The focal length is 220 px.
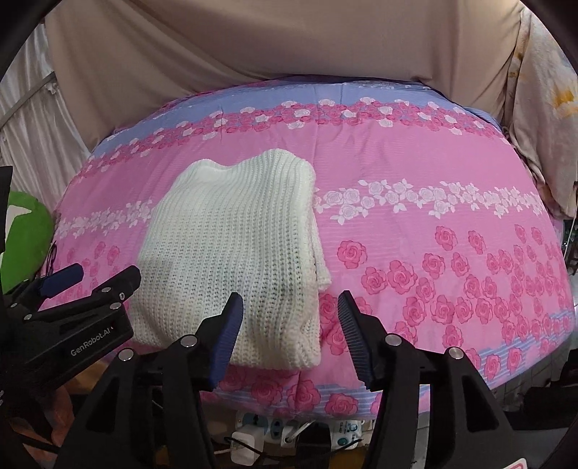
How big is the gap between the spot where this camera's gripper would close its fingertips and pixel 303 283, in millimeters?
40

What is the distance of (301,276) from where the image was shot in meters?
0.170

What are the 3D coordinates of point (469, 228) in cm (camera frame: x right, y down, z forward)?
(25.9, -2.2, 25.1)

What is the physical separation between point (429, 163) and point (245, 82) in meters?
0.626

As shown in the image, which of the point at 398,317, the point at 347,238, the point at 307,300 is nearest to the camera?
the point at 307,300

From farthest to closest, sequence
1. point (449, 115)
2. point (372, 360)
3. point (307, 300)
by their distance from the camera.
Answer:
point (449, 115) > point (307, 300) > point (372, 360)

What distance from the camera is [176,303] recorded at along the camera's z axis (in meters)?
0.175

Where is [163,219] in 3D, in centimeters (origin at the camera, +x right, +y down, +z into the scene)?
(-14.6, -2.8, 22.5)

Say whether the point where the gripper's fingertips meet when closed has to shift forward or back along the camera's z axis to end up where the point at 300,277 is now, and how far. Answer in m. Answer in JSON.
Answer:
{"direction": "forward", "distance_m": 0.040}

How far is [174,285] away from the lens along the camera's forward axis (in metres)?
0.184

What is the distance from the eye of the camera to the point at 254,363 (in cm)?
16.2

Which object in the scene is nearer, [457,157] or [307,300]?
[307,300]

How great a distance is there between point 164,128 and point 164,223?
1.551ft

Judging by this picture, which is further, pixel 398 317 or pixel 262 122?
pixel 262 122

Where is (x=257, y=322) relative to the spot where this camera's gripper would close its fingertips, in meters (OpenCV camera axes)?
(-0.027, 0.024, 0.034)

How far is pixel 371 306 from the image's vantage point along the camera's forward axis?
0.724 feet

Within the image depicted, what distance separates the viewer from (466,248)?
0.777ft

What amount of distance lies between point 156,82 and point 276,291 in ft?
2.814

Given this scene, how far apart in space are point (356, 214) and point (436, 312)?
158mm

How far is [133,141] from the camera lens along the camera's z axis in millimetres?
513

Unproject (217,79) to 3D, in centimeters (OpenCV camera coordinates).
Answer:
(-24.6, -55.0, 57.1)

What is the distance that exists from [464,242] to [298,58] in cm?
59.8

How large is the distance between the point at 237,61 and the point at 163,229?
61.1 centimetres

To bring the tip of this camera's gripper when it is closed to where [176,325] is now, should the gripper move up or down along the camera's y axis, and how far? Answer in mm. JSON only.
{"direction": "down", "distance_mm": 34}

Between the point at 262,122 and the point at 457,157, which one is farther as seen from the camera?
the point at 262,122

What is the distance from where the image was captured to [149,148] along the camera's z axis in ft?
1.503

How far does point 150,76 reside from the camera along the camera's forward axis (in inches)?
19.76
